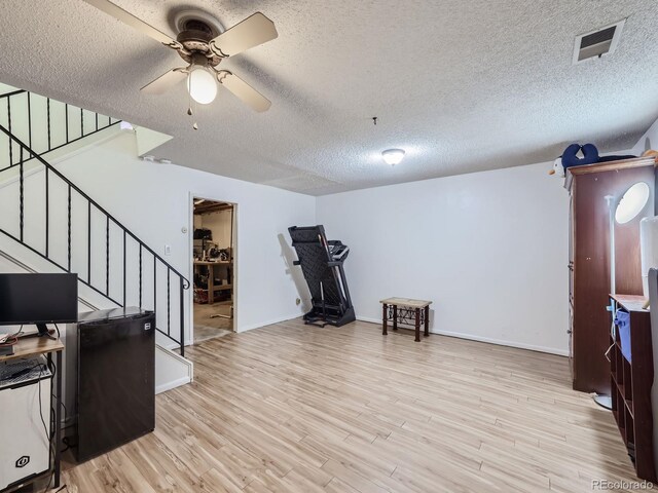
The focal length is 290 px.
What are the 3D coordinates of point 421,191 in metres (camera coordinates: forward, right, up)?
(4.72, 1.50, 0.90)

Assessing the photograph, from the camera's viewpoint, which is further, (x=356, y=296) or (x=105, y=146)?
(x=356, y=296)

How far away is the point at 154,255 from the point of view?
338cm

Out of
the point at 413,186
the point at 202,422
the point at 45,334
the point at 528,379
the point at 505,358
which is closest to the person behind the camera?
the point at 45,334

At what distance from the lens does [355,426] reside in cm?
219

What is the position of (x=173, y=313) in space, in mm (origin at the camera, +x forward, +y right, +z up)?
(3824, -2062, -892)

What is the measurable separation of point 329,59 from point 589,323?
10.2ft

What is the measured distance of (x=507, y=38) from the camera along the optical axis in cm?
153

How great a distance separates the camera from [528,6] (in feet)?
4.36

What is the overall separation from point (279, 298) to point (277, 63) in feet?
13.7

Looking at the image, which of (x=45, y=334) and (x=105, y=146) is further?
(x=105, y=146)

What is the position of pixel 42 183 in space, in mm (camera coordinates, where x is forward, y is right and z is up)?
(2875, -2850, 629)

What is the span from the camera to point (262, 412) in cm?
238

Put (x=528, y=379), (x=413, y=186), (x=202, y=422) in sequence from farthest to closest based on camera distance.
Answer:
(x=413, y=186), (x=528, y=379), (x=202, y=422)

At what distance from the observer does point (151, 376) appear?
2.16 meters

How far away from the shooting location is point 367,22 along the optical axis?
1.42 metres

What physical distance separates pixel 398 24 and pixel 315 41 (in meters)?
0.44

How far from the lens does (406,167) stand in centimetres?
398

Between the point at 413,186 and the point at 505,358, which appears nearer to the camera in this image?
the point at 505,358

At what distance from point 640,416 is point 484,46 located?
2.30 metres

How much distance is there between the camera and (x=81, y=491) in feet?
5.29

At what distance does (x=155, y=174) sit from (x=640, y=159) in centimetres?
497

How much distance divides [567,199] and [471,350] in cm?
224
